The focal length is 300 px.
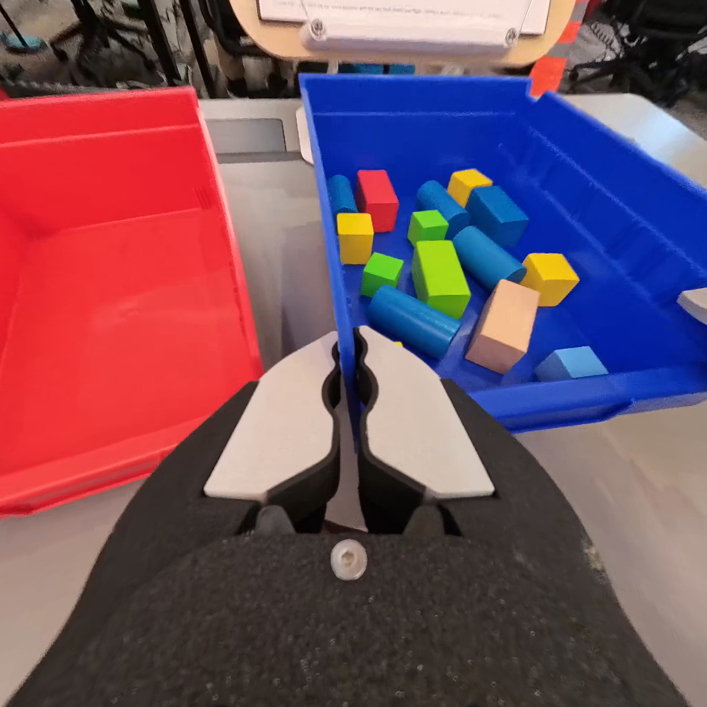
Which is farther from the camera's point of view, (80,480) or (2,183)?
(2,183)

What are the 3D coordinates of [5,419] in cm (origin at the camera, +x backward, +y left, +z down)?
(-21.2, 24.9, 4.7)

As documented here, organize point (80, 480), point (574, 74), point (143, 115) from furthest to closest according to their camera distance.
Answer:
1. point (574, 74)
2. point (143, 115)
3. point (80, 480)

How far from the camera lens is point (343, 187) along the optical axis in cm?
28.3

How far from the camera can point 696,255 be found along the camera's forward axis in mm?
167

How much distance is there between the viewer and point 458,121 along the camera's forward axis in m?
0.285

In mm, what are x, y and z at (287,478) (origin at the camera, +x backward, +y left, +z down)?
(-65, 15, 28)

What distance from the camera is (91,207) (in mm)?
298

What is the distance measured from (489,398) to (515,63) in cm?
39.3

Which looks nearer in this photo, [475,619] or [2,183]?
[475,619]

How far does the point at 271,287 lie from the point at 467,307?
0.595ft

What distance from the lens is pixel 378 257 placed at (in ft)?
0.770

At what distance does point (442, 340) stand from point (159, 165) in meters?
0.316

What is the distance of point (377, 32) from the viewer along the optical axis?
0.271 m

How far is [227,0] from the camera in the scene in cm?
114.0

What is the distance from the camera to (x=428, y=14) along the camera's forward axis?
28.2cm

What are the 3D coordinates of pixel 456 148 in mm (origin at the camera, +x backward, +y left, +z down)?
(-303, -105, -210)

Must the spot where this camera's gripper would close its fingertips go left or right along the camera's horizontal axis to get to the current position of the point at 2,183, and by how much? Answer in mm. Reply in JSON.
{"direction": "left", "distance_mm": 310}

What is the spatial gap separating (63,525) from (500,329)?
30.3 centimetres

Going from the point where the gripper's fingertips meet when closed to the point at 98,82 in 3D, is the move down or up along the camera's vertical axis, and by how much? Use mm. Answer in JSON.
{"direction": "up", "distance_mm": 1721}

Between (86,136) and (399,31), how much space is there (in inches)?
11.60

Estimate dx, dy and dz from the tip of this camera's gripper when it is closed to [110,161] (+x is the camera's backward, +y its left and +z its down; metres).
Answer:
(-0.131, 0.223, -0.168)

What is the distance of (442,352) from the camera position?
7.76 inches

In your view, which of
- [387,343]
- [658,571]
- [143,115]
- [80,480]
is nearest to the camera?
[387,343]

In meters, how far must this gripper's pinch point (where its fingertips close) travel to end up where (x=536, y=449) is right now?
0.182

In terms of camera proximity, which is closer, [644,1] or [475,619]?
[475,619]

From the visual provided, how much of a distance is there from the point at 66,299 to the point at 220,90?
2488 millimetres
